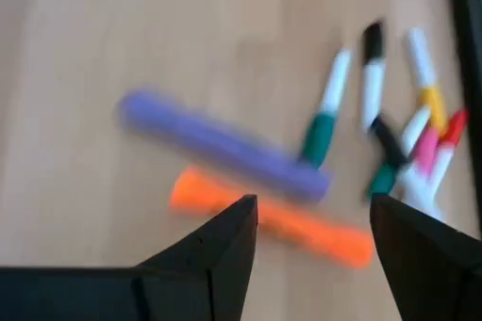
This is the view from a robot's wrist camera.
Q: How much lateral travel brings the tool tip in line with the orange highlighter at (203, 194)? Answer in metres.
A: Left 0.053 metres
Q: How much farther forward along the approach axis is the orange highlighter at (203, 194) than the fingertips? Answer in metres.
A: 0.048 metres
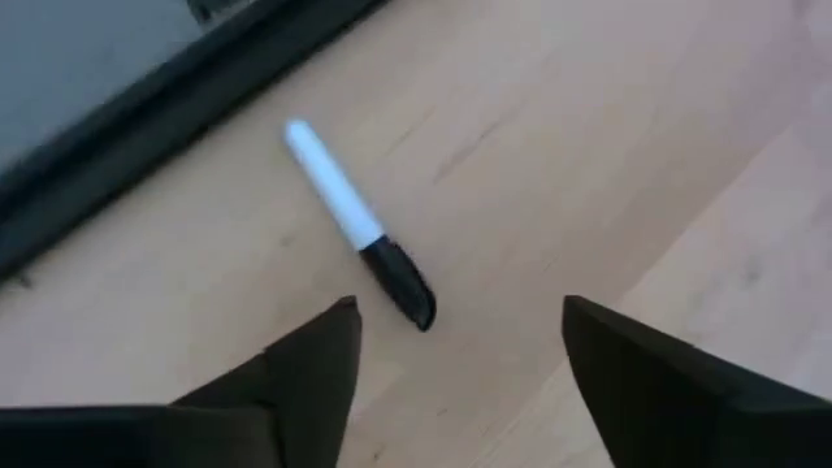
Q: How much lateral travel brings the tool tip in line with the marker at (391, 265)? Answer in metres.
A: Left 0.020 metres
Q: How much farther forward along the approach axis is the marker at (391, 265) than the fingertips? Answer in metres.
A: 0.042 metres
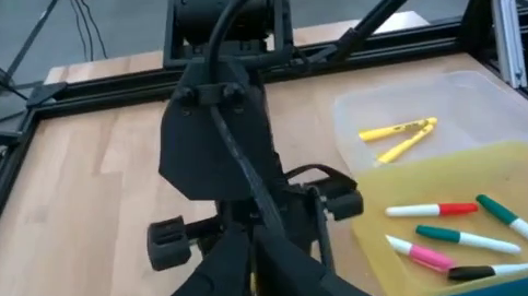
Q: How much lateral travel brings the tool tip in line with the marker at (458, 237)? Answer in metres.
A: Right 0.230 metres
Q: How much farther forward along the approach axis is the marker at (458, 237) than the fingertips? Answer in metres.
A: 0.207 metres
